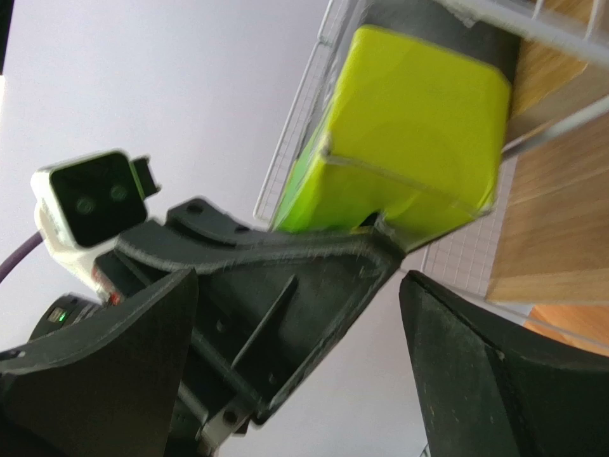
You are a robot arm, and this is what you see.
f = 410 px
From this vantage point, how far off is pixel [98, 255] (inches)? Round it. about 8 in
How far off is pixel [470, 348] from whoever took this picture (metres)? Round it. about 0.09 m
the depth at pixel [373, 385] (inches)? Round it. about 32 in
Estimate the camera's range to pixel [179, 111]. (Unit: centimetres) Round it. about 63 cm
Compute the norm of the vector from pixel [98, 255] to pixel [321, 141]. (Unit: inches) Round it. about 5 in
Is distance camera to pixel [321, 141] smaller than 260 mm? yes
